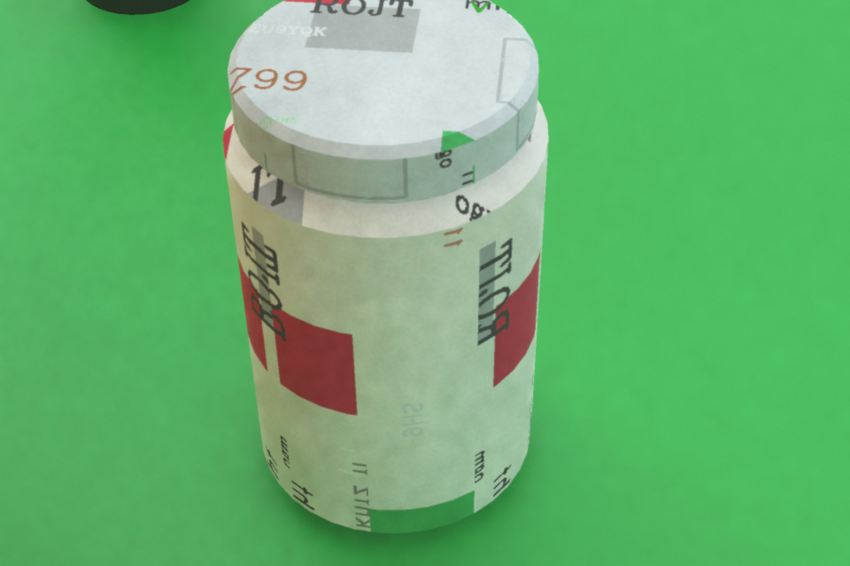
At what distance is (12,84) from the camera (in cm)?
51.6

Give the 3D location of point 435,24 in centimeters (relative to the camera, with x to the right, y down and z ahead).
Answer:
(0.2, -5.6, 31.8)

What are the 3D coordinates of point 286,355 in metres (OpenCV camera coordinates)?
(-0.032, 0.016, 0.334)

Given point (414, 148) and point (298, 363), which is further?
point (298, 363)

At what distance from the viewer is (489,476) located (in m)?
0.364

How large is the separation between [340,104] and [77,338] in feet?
0.528

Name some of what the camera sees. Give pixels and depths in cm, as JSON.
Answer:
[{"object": "jar", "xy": [389, 251], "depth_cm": 30.0}]

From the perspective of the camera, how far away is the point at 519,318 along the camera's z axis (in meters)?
0.337

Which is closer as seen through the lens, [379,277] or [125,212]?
[379,277]

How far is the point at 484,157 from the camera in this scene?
297 millimetres

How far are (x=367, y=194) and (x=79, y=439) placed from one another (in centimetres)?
14.5

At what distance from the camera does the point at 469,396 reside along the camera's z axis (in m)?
0.338

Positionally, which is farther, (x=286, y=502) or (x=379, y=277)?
(x=286, y=502)

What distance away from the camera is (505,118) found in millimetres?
296

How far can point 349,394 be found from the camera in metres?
0.332

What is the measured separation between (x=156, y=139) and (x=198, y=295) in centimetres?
7.9

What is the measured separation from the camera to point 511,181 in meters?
0.307

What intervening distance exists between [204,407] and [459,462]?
0.087m
